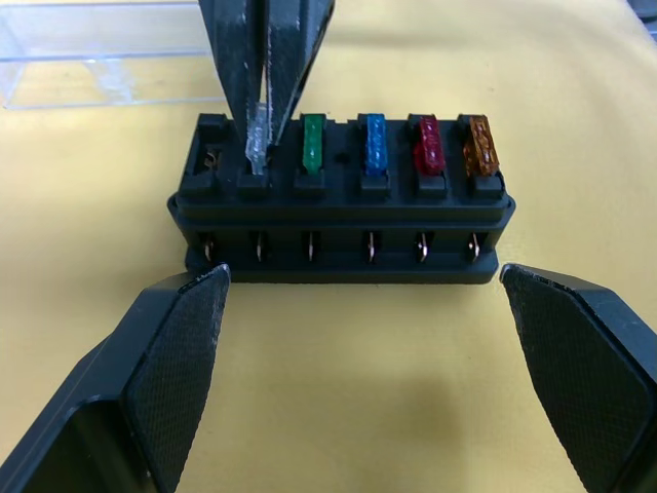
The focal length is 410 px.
How much larger is the depth of point (456, 385) than that of point (548, 347)? -> 29 mm
Could you estimate how far point (618, 112) is from the camera? -> 169 mm
Between point (169, 344) and point (268, 227), how far is it? -> 51 mm
From the camera, how far is point (108, 123)? -> 162 mm
What distance is point (268, 227) from the camera at? -> 112 mm
i need the depth for point (169, 344) -> 67 mm
How far is point (421, 57) from where the picture was taken? -> 187 mm
